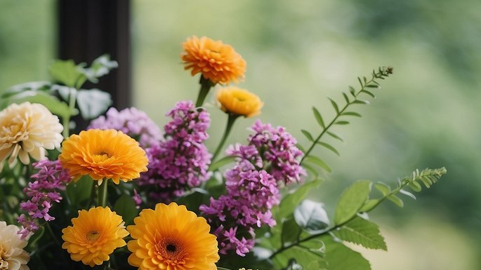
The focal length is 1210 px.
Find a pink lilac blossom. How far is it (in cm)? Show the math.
Pixel: (243, 202)
Opposite edges: (228, 252), (255, 147)
Apparent span = √((255 − 228)² + (252 − 147)²) = 108 px
Real span ≈ 9.6 cm
Depth = focal length × real span ÷ apparent span = 1210 × 9.6 ÷ 108 = 107.6 cm
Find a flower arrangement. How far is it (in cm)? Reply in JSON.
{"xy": [118, 220], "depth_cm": 101.5}
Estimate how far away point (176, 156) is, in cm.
108.0
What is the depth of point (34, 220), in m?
1.045
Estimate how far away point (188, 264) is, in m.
1.006
